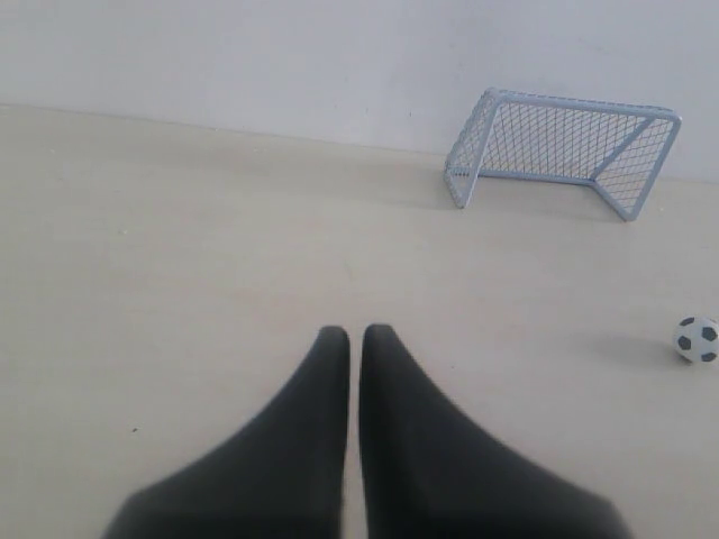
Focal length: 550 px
The Euclidean distance from the gripper fingertips to the soccer ball at (698, 334) is 14.8 inches.
